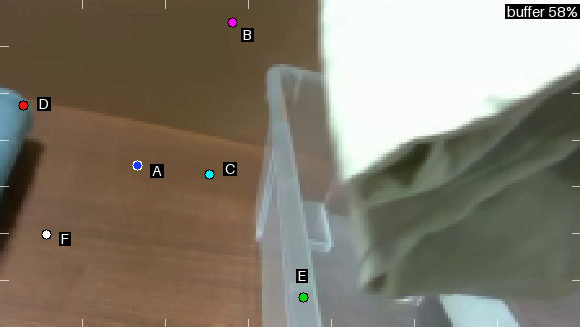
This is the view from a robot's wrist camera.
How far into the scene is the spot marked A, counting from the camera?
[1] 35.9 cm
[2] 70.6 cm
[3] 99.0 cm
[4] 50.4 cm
4
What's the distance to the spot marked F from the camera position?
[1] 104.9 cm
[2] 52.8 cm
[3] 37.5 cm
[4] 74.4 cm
3
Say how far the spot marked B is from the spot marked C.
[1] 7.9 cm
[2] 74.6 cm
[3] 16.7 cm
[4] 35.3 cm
3
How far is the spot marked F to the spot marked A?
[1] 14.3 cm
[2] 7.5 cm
1
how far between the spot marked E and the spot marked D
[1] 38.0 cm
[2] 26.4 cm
1
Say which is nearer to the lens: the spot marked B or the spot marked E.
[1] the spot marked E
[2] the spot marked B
1
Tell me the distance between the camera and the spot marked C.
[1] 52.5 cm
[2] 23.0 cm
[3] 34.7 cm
1
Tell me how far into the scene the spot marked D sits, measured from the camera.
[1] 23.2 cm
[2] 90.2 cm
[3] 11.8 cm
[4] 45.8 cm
4
